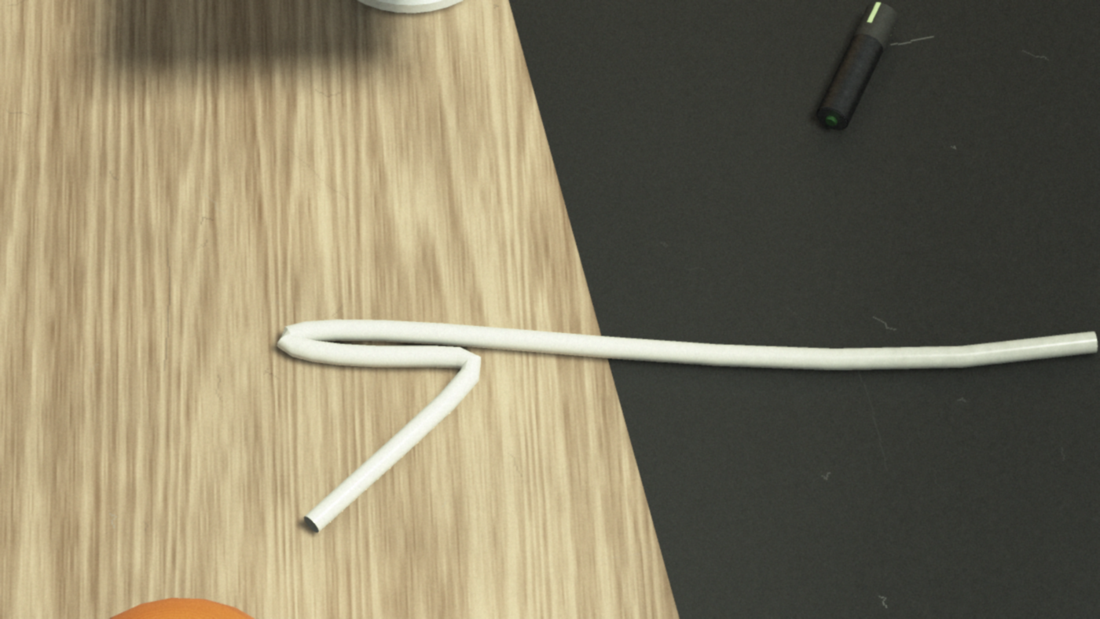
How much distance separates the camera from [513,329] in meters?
1.092

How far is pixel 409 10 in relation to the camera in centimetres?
116.0

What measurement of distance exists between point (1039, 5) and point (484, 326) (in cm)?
20.8

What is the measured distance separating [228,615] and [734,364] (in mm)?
184

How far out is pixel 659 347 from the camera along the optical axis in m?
1.087

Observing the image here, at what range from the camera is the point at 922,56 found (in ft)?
3.777

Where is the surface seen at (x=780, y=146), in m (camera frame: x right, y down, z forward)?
(0.070, -0.049, 1.133)

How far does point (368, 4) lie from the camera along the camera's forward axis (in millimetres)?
1162

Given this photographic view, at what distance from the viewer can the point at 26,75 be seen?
115.3 cm

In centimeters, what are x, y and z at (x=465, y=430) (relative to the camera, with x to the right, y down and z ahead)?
(-2.4, 3.5, 108.0)

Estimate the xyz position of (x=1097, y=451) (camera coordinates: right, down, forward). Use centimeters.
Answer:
(15.7, 4.1, 107.3)

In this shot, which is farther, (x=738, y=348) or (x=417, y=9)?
(x=417, y=9)

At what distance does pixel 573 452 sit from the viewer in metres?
1.076

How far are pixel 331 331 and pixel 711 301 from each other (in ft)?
0.369

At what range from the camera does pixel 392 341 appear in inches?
43.08

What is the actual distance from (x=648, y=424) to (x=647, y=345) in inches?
0.95

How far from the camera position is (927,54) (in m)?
1.152

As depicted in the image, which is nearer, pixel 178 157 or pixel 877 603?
pixel 877 603

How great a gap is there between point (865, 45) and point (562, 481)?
17.4 centimetres

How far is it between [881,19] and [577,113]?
0.098 meters
